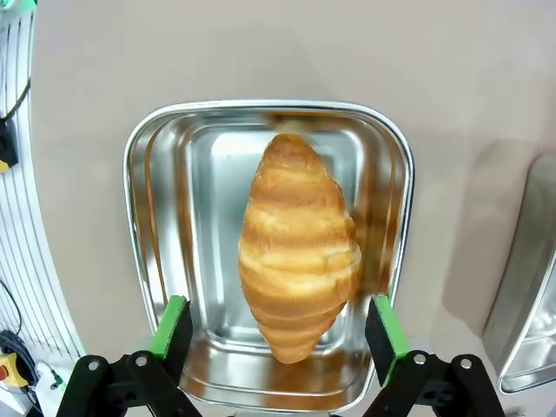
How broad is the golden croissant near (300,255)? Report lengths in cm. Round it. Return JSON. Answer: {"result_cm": 6}
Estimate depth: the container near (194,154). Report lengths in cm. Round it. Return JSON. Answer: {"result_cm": 18}
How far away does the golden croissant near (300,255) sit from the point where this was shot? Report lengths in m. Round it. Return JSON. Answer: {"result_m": 0.15}
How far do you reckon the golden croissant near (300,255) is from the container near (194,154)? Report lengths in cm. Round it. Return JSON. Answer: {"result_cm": 9}
